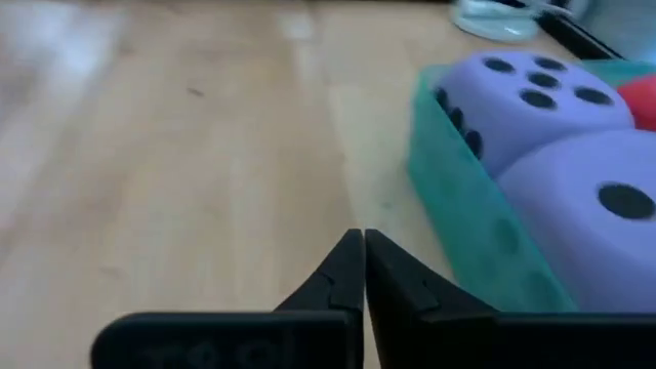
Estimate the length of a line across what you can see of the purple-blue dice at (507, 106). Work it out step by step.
Physical span ~ 8.0 cm
Opposite edges: (455, 126), (593, 76)
Apparent span = sqrt((593 - 455)**2 + (126 - 76)**2) = 147 px
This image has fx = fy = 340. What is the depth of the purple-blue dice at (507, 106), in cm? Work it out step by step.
Distance from the camera = focal length * physical span / apparent span = 340 * 8.0 / 147 = 18.5 cm
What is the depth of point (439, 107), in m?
0.202
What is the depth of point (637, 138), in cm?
15.2
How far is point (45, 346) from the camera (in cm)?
16.3
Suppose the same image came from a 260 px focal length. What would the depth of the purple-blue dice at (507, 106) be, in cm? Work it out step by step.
Distance from the camera = focal length * physical span / apparent span = 260 * 8.0 / 147 = 14.1 cm
